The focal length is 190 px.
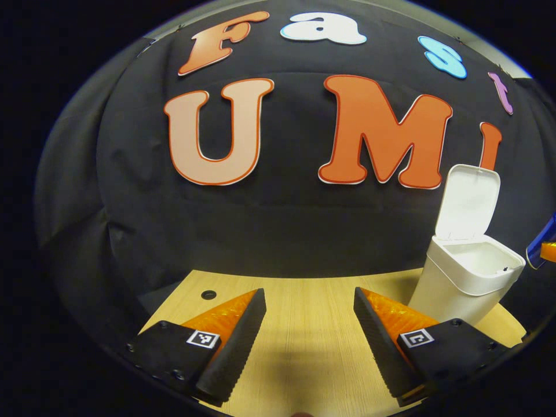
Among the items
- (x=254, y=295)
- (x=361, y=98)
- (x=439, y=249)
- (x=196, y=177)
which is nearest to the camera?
(x=254, y=295)

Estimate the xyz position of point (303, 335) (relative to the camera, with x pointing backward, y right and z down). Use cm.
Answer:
(-33.9, 4.4, 33.8)

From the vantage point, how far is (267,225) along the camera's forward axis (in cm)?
46.0

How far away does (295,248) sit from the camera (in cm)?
48.0

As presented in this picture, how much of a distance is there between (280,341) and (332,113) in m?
0.601

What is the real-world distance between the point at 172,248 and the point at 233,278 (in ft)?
0.737

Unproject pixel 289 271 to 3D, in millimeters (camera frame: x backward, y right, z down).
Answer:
(-514, 30, 211)

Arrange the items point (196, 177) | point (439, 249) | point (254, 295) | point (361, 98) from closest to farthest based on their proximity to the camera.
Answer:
point (254, 295) < point (439, 249) < point (361, 98) < point (196, 177)

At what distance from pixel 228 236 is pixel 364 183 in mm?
378

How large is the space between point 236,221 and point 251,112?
30.1 centimetres

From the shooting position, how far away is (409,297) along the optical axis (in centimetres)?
39.9

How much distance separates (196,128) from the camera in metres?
0.388

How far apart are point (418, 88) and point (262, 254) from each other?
2.240ft

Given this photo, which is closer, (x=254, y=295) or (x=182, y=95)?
(x=254, y=295)

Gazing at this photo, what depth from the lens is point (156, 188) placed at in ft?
1.464

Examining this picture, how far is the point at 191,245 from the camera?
0.503 m

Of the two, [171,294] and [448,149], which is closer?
[448,149]

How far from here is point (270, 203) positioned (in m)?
0.436

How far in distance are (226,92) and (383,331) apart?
521mm

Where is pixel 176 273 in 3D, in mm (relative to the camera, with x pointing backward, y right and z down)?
(-541, -362, 246)

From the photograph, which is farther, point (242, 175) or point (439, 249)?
point (242, 175)

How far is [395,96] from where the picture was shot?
30.4 cm

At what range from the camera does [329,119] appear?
1.173ft
